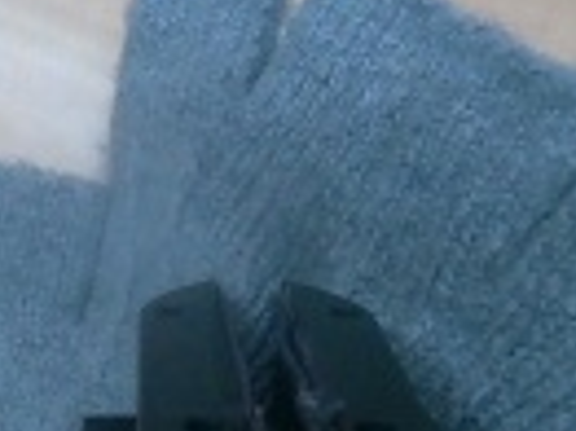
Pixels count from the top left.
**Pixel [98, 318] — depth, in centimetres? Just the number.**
11.7

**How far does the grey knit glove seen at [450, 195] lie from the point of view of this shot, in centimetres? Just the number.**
12.1

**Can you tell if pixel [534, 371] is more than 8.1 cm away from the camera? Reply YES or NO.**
YES

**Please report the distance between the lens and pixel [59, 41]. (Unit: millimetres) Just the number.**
200

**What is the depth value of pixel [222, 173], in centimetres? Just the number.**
12.7

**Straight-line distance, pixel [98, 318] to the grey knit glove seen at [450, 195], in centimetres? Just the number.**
4.5

